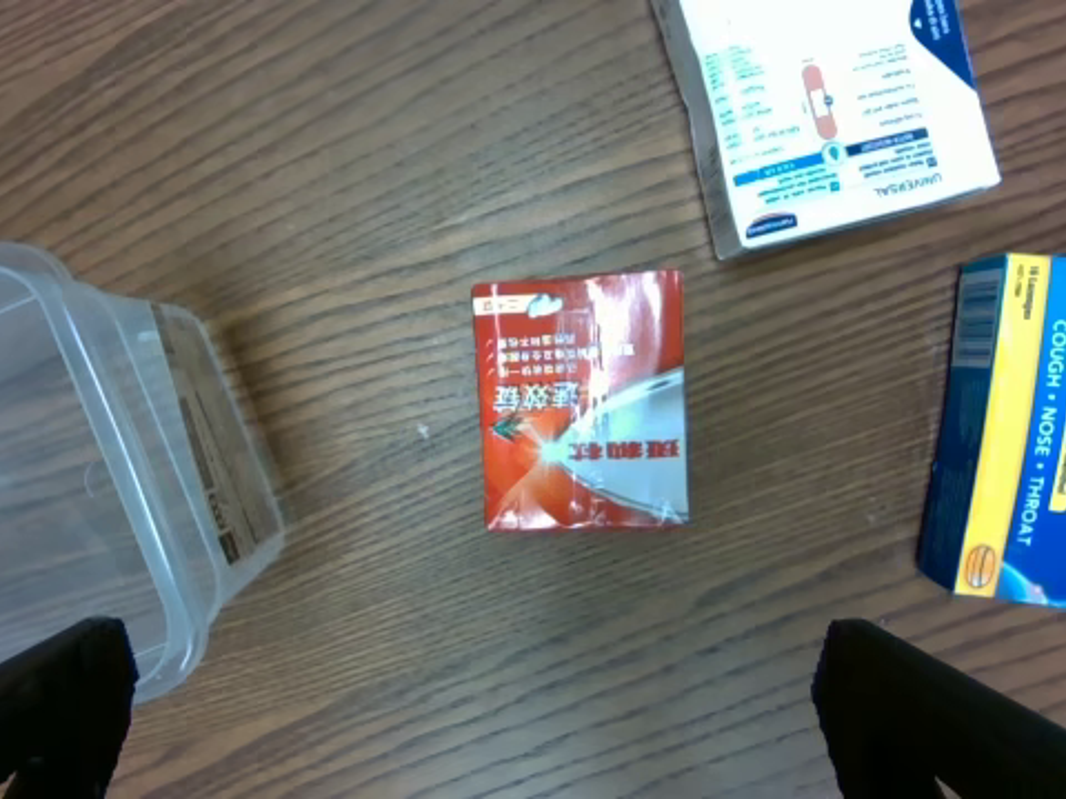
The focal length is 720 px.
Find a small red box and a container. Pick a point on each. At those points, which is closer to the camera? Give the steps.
Small red box: pixel (582, 334), depth ≈ 24.3 cm
Container: pixel (18, 476), depth ≈ 30.9 cm
Comparison: 24.3 < 30.9
Closer to the camera: small red box
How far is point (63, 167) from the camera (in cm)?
29.6
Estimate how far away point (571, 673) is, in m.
0.28
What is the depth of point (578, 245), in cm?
27.1
